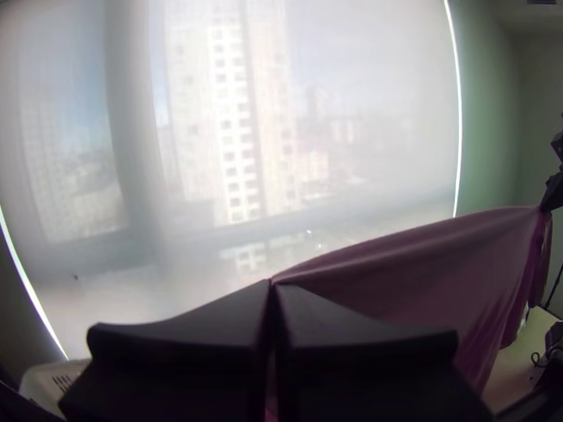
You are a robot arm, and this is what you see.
> Nearer to camera: the point at [128, 398], or the point at [147, 44]?
The point at [128, 398].
> Guess how far the point at [155, 393] is from the lens.
~3.6 cm.
> How far does the camera sit from the point at [92, 81]?
~56.2 cm.
> For this image, determine the depth of the point at [115, 259].
~71.8 cm.
> What is the distance between the camera and the point at [89, 197]?
~64.6 cm.
